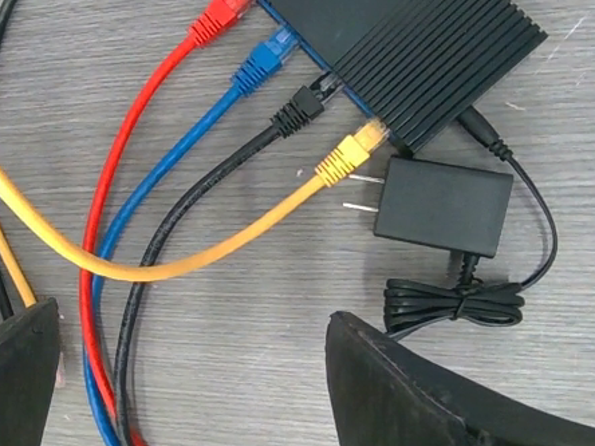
Under 40cm from the camera, the black ribbed switch at x=383, y=14? Write 1 for yes and 0 for no.
1
Under 30cm from the camera, the surface at x=487, y=181? Write 1 for yes and 0 for no.
1
Under 20cm from the camera, the black power adapter at x=445, y=205? Write 1 for yes and 0 for no.
0
Under 12cm from the camera, the surface at x=294, y=224? Write 1 for yes and 0 for no.
0
Under 14cm from the camera, the surface at x=268, y=153? Write 1 for yes and 0 for no.
0
Under 10cm from the camera, the surface at x=464, y=181? Write 1 for yes and 0 for no.
0
